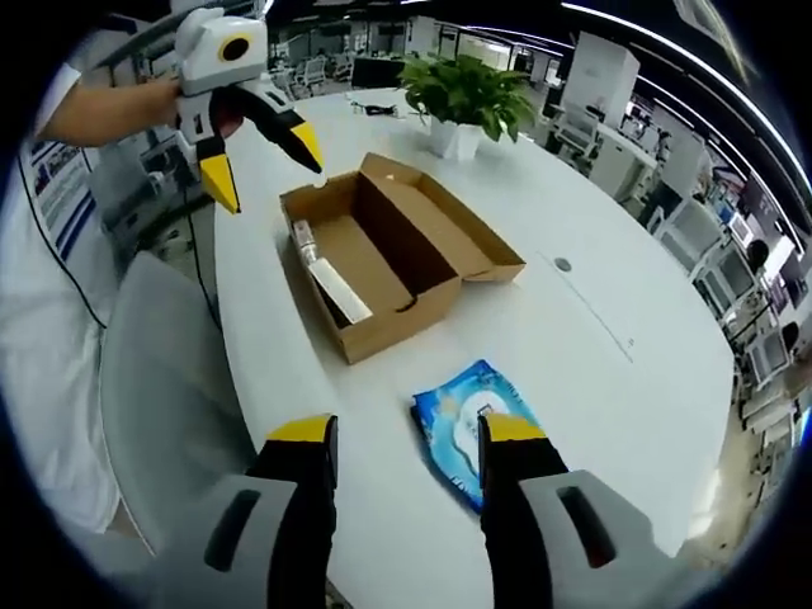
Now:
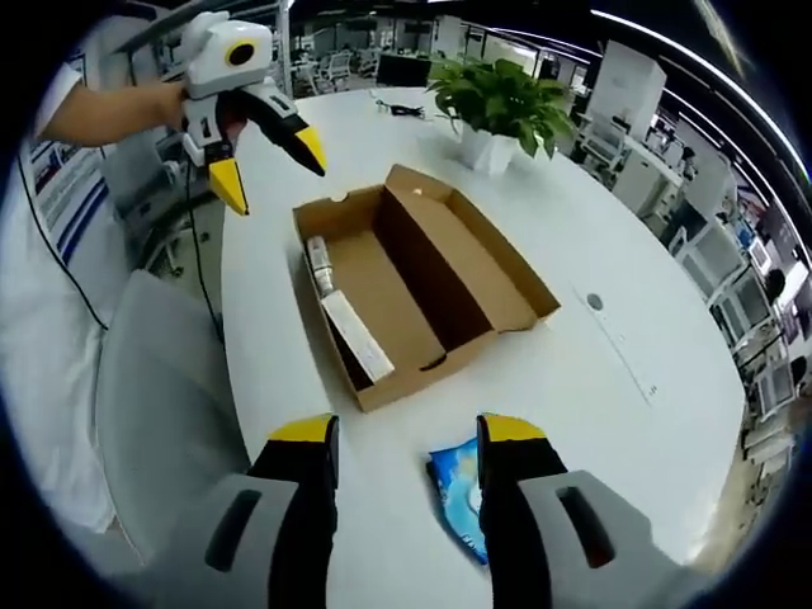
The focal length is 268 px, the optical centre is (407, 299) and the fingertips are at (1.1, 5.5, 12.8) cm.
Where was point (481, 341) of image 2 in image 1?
[451, 295]
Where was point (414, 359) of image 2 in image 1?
[389, 305]
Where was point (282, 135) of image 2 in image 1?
[277, 131]
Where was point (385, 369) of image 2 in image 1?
[364, 315]
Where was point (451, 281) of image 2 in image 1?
[420, 243]
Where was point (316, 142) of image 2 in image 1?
[312, 139]
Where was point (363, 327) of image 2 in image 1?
[345, 285]
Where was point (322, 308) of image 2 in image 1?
[308, 271]
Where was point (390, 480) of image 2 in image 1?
[377, 425]
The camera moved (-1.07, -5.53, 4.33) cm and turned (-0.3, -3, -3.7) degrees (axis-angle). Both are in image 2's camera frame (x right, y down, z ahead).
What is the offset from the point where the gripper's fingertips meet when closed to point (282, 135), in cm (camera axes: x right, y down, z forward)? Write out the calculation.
Match in image 1: (277, 131)
Lens distortion: too large to triangulate
Estimated depth ≈ 18.5 cm
Right of the camera ≈ -11.1 cm
Down from the camera ≈ -14.6 cm
Offset = (right, down, depth) - fingertips = (-11.1, -14.6, 18.5) - (1.1, 5.5, 12.8) = (-12.2, -20.1, 5.7) cm
Between the fingers? no
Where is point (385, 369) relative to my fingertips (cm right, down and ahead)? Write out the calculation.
Match in image 1: (364, 315)
Lens distortion: small
With the camera's turn undone = (364, 315) rotated by (0.3, 3, 3.7) degrees = (377, 311)
Disparity in y = 311 - 369 = -58 px
Pixels from centre = 311 - 299 = 12 px
Depth = (focal length · move down - pixels from centre · move ahead) / disparity = (268 · (-5.53) - 12 · 4.33) / (-58) = (-1482.04 - 51.96) / (-58) = -1534 / (-58) = 26.4 cm
Right of the camera ≈ -2.2 cm
Down from the camera ≈ 7.1 cm
Offset = (right, down, depth) - fingertips = (-2.2, 7.1, 26.4) - (1.1, 5.5, 12.8) = (-3.3, 1.6, 13.6) cm
Between the fingers? no
